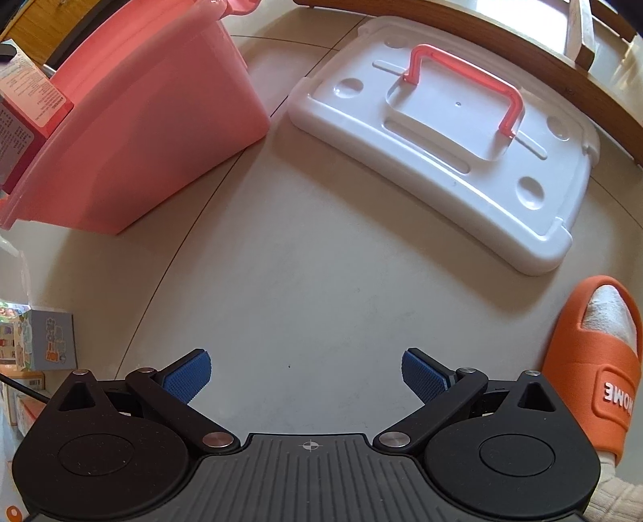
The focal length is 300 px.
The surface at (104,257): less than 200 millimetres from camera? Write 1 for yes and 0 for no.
0

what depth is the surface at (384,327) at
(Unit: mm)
About 211 millimetres.

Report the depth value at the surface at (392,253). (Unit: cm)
About 21.7 centimetres.

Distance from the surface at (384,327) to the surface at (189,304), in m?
About 0.172 metres.

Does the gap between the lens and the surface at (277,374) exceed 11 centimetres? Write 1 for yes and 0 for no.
1

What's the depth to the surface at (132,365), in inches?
About 10.9 inches.

